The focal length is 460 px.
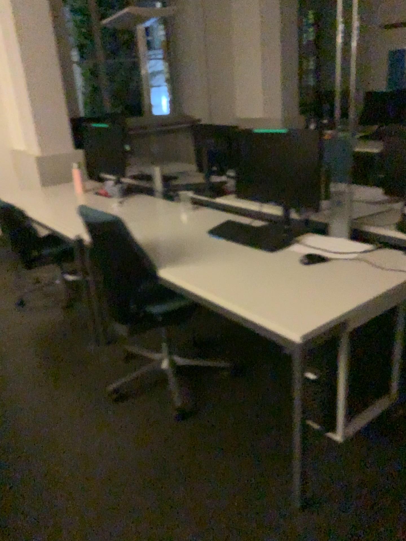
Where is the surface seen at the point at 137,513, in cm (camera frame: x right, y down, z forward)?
(-24, 92, 168)

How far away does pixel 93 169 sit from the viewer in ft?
12.0

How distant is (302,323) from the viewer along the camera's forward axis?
146 centimetres

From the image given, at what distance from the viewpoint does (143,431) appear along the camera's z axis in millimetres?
2078

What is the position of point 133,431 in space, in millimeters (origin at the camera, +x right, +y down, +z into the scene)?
(-315, 762, 2084)

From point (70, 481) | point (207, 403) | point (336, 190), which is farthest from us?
point (336, 190)

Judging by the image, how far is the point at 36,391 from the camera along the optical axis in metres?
2.43

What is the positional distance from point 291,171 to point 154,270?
2.56 feet

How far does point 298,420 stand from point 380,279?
622 millimetres

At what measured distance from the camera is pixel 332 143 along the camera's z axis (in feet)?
10.9

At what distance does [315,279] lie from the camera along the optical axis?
176 centimetres

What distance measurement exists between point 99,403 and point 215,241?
1002 millimetres

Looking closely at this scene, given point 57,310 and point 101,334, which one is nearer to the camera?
point 101,334

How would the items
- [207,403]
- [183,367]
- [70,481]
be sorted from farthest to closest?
[183,367], [207,403], [70,481]

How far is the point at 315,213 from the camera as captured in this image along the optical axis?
2098 millimetres

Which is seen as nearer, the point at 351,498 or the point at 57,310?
the point at 351,498

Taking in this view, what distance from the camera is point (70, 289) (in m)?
3.54

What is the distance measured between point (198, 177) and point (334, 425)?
2.40m

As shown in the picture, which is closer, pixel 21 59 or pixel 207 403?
pixel 207 403

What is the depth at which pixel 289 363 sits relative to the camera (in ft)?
7.15

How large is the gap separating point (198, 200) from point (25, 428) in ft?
5.56

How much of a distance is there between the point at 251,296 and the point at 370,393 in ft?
2.23

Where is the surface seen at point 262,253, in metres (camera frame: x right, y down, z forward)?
(0.27, -0.05, 2.05)
